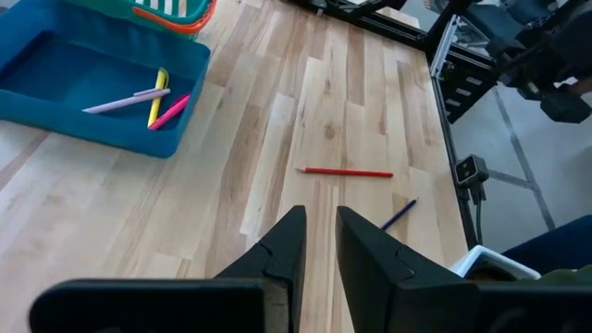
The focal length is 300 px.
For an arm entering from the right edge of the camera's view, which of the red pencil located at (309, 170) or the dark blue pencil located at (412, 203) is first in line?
the dark blue pencil
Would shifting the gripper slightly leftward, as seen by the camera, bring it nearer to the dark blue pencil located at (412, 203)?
no
